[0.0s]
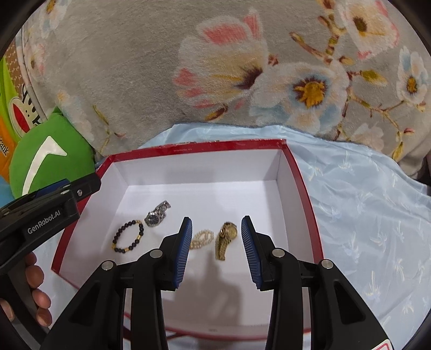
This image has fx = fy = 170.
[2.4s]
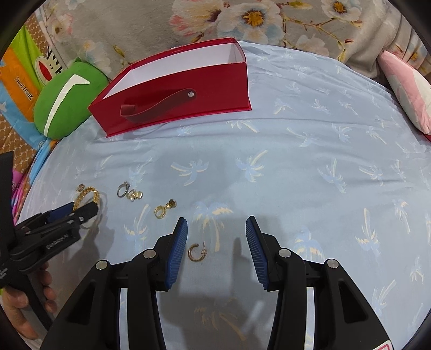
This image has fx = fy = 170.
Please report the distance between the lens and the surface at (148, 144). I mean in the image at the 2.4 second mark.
260 millimeters

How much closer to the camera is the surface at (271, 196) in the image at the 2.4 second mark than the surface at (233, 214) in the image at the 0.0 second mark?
90 millimeters

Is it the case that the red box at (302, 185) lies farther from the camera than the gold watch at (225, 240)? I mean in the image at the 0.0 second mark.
no

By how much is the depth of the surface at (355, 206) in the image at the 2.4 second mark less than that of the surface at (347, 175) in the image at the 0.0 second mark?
116 millimeters

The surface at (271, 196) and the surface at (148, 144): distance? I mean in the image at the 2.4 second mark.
208 millimeters

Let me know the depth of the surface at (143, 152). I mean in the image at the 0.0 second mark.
274 millimeters

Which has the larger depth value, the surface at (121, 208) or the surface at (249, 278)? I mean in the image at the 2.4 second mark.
the surface at (121, 208)

